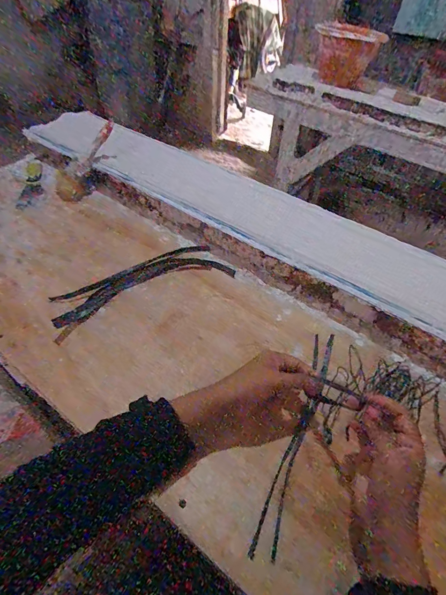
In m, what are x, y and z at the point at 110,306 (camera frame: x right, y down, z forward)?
(-0.175, 0.013, 0.500)

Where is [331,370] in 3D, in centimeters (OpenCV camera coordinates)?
(15.8, 10.6, 46.7)

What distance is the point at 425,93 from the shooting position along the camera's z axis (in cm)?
116.7

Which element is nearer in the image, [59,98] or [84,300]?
[84,300]

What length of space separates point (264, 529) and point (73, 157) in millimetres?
742

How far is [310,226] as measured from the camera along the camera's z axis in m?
0.672

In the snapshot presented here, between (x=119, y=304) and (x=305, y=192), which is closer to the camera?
(x=119, y=304)

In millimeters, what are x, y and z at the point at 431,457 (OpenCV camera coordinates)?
(261, 200, 403)

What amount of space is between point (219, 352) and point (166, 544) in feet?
0.750

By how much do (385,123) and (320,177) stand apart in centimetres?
28.9

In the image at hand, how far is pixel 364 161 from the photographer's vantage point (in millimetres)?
1236

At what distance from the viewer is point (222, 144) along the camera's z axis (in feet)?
7.890

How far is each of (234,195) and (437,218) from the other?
2.716 feet

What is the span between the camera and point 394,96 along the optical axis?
1.157 m

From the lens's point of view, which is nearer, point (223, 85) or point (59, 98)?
point (59, 98)

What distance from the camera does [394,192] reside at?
122.4 centimetres

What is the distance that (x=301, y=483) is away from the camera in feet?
1.203

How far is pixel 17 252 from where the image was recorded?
54.0cm

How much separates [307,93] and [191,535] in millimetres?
1407

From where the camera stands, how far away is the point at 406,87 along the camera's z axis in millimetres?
1147

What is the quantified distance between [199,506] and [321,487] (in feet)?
0.453

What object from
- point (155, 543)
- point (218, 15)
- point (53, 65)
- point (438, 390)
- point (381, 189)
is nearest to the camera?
point (155, 543)

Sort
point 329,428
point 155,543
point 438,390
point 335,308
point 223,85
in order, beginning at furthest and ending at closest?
1. point 223,85
2. point 335,308
3. point 438,390
4. point 329,428
5. point 155,543
